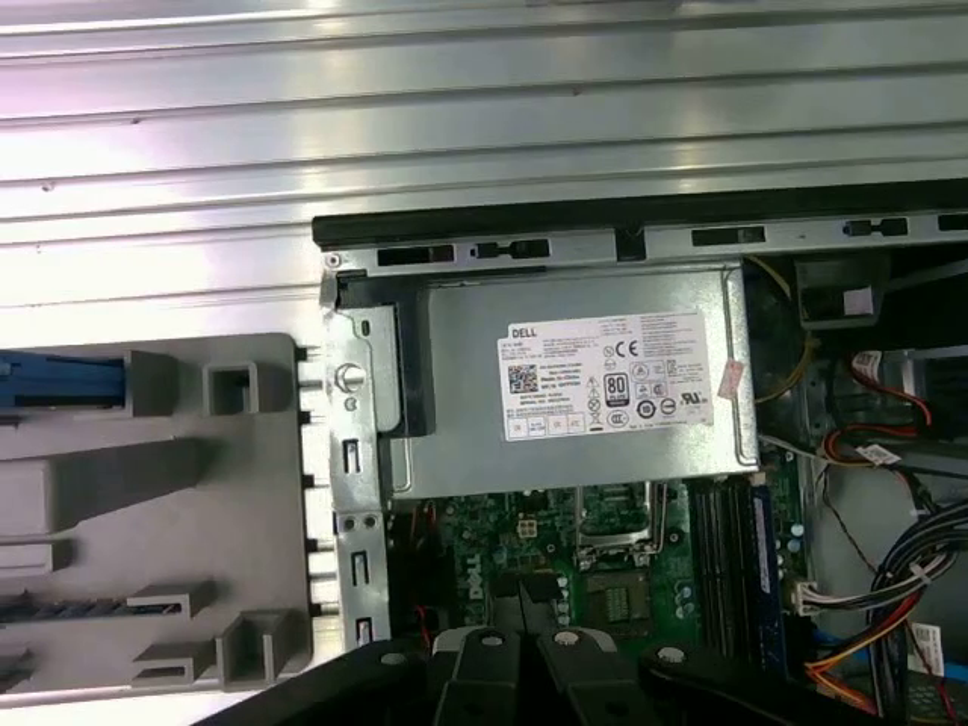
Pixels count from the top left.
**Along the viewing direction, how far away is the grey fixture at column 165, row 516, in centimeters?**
It's roughly 36.2 cm from the lens.

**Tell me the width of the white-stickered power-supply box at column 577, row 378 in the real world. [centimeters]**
About 10.8 cm.

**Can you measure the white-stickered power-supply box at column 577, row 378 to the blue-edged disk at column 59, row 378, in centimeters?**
It comes to 24.0 cm.

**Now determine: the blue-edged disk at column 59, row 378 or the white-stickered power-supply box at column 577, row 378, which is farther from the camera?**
The blue-edged disk is more distant.

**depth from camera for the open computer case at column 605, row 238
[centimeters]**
That's 21.3 cm.

